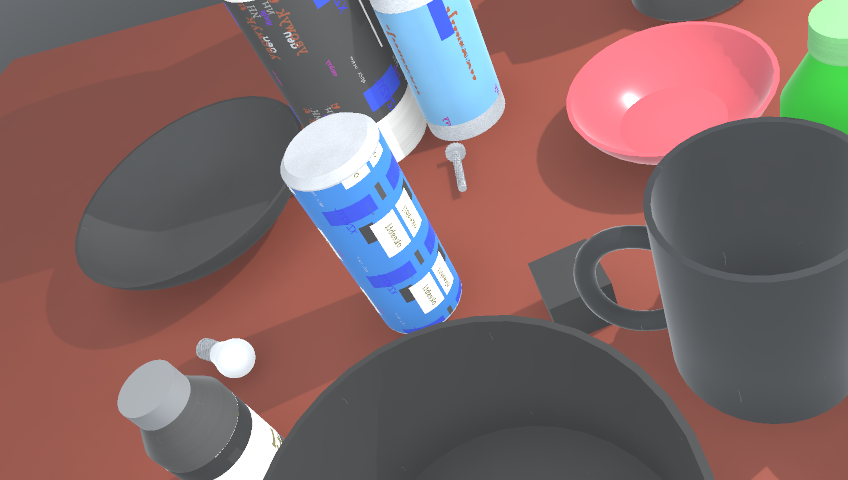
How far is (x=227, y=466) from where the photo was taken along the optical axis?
349mm

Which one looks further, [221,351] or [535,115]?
[535,115]

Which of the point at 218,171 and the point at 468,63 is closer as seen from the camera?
the point at 468,63

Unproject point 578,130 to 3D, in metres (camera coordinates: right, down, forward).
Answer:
(0.094, -0.067, 0.435)

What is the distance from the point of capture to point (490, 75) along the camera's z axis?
50.3 centimetres

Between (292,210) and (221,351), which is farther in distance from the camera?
(292,210)

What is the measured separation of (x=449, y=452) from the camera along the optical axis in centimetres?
36.1

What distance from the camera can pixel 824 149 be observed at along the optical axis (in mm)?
281

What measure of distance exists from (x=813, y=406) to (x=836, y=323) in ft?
0.198

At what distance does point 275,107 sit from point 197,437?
308 mm

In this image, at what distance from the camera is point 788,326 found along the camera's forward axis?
26.1cm

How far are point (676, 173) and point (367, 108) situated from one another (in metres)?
0.251

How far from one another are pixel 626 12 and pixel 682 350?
0.325m

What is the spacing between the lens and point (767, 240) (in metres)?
0.342

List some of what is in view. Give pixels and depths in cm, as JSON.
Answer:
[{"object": "bowl", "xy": [670, 87], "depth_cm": 47.3}]

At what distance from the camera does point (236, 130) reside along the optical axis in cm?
60.0

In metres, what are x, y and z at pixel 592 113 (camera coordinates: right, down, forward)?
(0.110, -0.083, 0.465)

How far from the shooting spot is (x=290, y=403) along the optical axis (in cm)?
42.4
